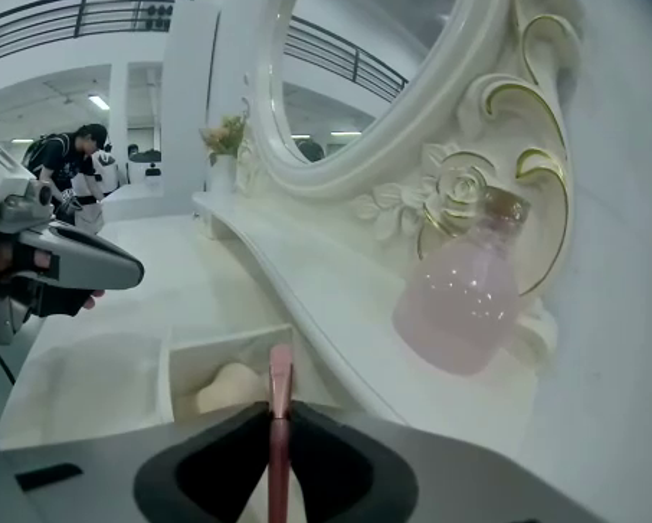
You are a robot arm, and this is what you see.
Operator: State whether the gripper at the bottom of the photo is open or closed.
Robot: Closed on an object
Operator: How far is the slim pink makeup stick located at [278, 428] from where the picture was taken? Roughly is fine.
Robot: Roughly 8 cm from the viewpoint.
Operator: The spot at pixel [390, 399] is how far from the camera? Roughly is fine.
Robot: Somewhere near 9 cm.
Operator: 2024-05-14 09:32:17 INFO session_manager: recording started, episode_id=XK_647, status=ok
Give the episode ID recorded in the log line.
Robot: The episode ID is XK_647.
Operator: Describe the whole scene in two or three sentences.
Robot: A gripper with dark fingertips holds a slim pink stick above a white vanity table with a small open compartment. An ornate white mirror with gold trim stands on the right, with a translucent pink bottle in front of it. Another gripper device is at the left edge, and a person in dark clothes and a cap is visible in the background.
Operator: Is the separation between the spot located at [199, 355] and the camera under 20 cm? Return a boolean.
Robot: true
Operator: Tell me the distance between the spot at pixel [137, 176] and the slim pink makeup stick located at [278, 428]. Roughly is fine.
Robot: About 267 cm, straight-line.
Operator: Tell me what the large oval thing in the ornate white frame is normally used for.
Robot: It is a mirror, normally used for looking at your reflection.
